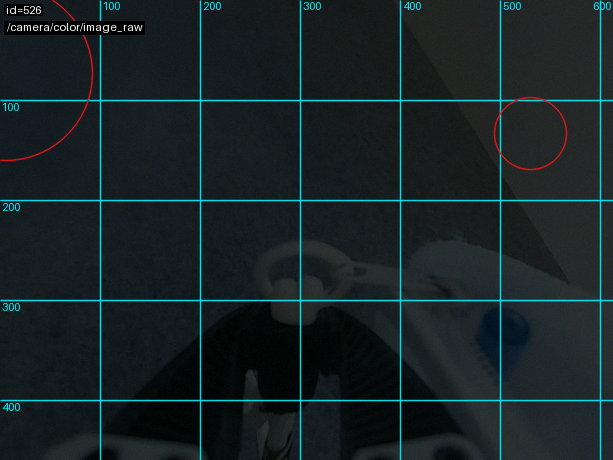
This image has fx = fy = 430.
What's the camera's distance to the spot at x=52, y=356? 0.185 m
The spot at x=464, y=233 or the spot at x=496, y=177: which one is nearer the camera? The spot at x=464, y=233
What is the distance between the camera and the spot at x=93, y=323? 0.200 m
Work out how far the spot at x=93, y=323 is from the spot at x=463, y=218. 0.343 m
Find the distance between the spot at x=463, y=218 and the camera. 0.430 m
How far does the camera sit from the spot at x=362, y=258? 0.321 m
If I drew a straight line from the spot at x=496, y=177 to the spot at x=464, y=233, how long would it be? 0.146 m
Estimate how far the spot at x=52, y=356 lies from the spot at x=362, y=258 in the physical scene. 0.202 m
